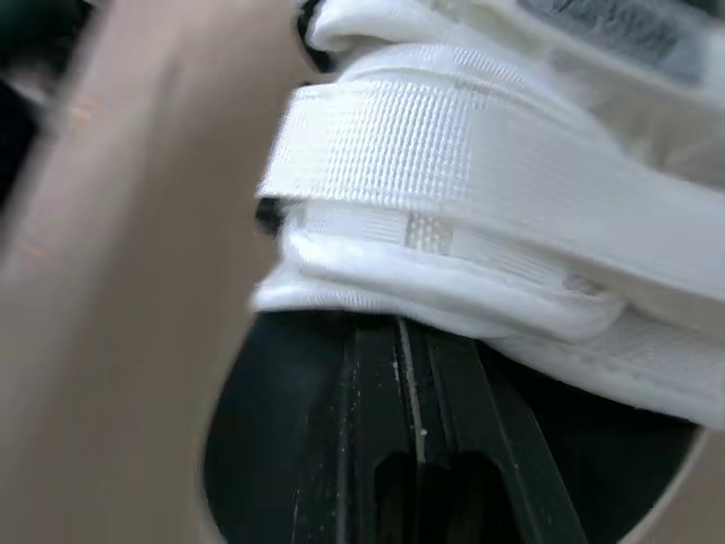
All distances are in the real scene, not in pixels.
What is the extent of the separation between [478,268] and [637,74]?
0.160ft

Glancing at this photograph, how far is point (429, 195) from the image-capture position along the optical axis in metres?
0.068

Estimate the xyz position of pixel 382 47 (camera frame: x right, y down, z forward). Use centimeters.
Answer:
(0.4, -4.5, 8.7)

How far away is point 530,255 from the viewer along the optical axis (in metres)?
0.069

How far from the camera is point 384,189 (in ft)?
0.230

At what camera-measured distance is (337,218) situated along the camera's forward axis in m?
0.075

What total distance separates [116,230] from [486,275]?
19.7 centimetres

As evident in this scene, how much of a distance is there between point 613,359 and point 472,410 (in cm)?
3.1

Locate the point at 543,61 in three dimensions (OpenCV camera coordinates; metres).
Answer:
(0.032, -0.038, 0.079)

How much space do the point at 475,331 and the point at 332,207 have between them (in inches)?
1.23

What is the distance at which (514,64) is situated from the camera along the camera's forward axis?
0.078 metres

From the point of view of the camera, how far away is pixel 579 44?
0.079 metres

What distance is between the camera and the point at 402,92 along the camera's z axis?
0.240ft

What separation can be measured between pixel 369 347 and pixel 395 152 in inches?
1.24

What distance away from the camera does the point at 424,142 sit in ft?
0.231

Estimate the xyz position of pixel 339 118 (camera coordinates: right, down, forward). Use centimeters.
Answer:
(-0.4, -2.7, 7.8)

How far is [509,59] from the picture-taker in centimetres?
7.8
